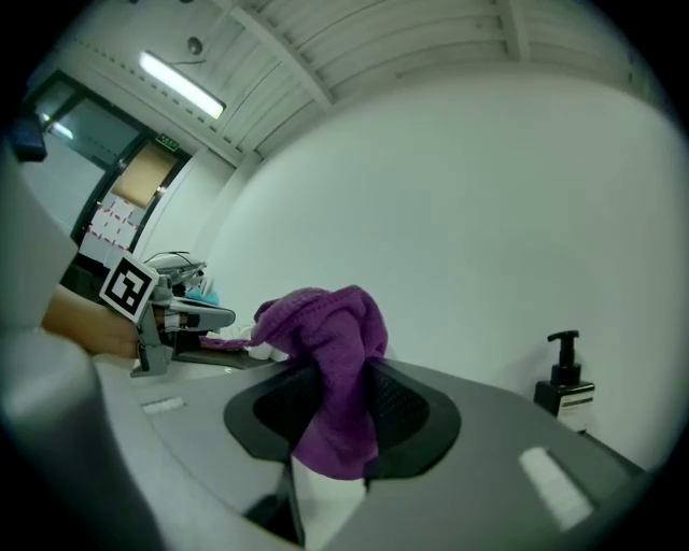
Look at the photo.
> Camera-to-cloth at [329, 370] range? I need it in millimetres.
87 mm.
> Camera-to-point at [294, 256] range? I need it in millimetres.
528 mm.
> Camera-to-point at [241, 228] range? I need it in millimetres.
1047 mm.
